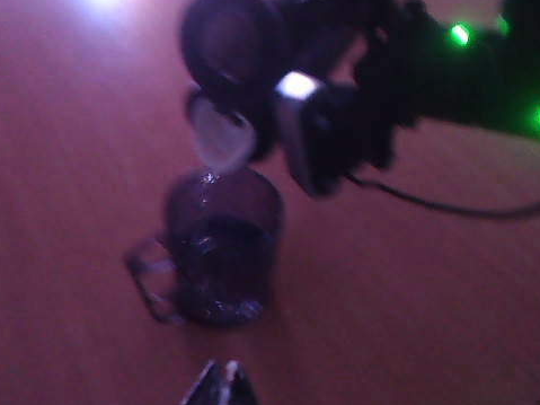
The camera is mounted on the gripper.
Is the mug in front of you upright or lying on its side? The mug is standing upright.
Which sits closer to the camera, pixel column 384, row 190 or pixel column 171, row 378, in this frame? Pixel column 171, row 378
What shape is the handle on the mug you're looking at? The mug's handle is angular, with fairly straight sides and corners.
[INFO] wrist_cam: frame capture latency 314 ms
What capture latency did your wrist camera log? 314 ms
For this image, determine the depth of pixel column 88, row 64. 551mm
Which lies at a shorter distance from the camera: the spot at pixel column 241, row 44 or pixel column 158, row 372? The spot at pixel column 241, row 44
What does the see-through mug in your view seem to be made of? It seems to be made of clear glass or plastic.
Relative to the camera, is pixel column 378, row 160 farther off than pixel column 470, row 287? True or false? False
